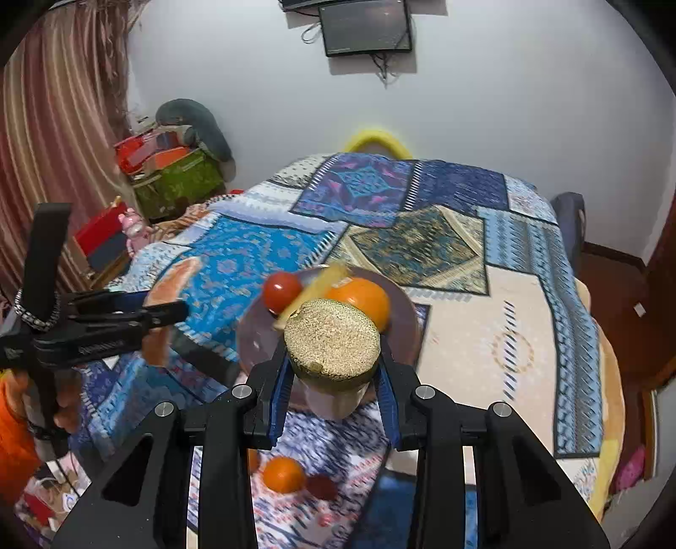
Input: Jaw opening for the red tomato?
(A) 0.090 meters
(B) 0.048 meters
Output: (B)
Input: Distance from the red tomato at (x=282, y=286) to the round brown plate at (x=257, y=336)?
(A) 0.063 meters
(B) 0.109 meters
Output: (A)
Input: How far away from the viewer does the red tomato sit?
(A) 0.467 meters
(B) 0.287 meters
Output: (B)
